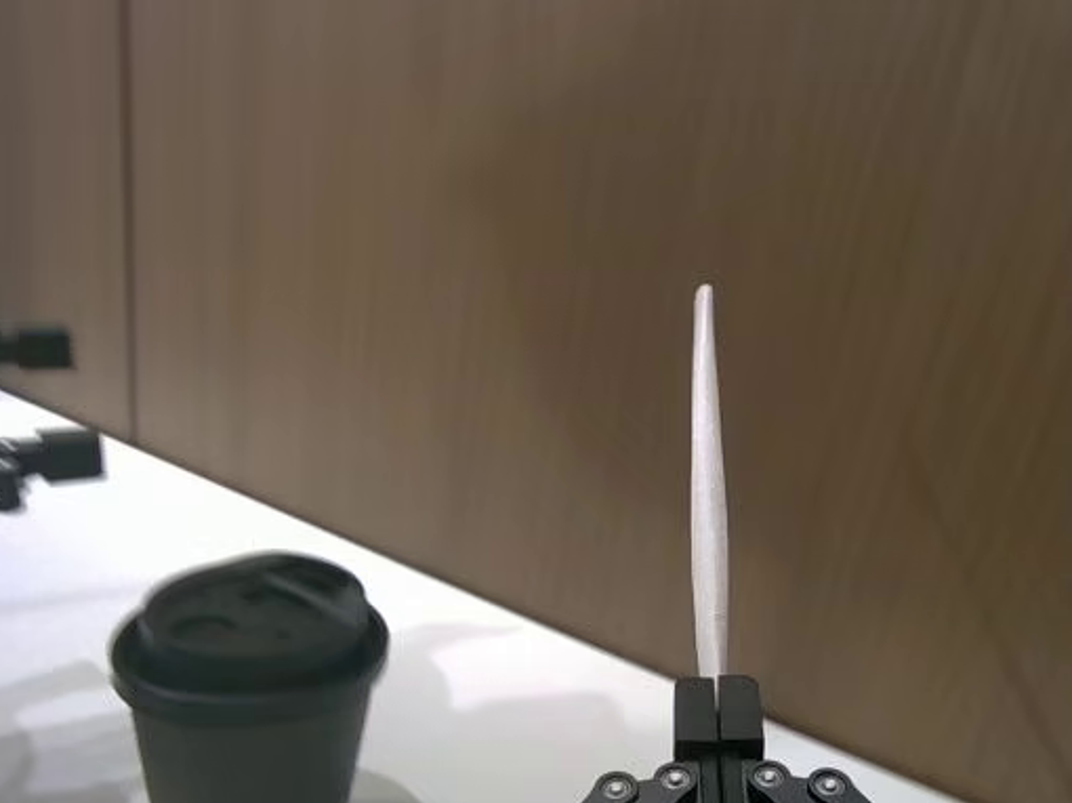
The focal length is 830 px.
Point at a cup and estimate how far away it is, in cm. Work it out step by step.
Position in the image: (249, 661)
Edge pixels: (138, 754), (370, 686)
Size in the image = √((370 - 138)² + (754 - 686)²) = 242 px
Physical size ≈ 7.5 cm
Distance from the camera = focal length · physical size / size in the image = 830 · 7.5 / 242 = 25.7 cm
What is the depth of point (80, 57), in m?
0.578
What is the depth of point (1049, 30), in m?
0.337
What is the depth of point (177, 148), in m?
0.564
